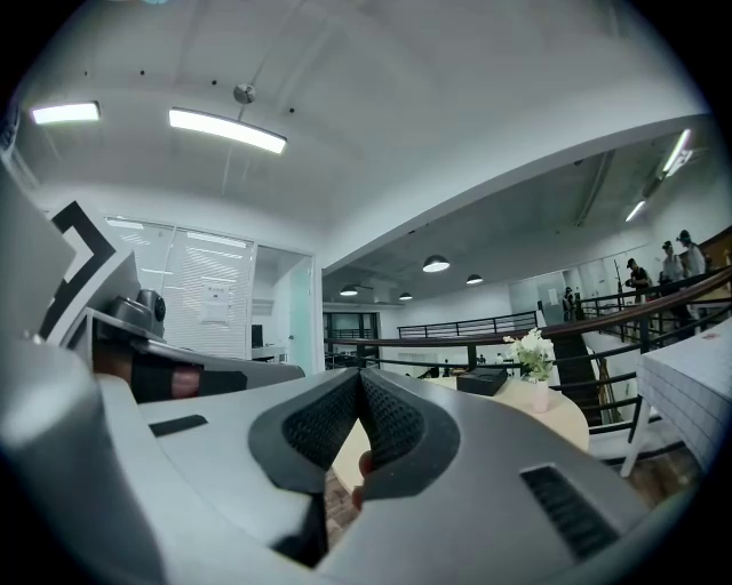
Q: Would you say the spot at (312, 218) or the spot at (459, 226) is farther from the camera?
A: The spot at (459, 226).
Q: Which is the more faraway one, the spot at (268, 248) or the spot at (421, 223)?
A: The spot at (268, 248).
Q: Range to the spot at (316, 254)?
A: 2.50 metres.
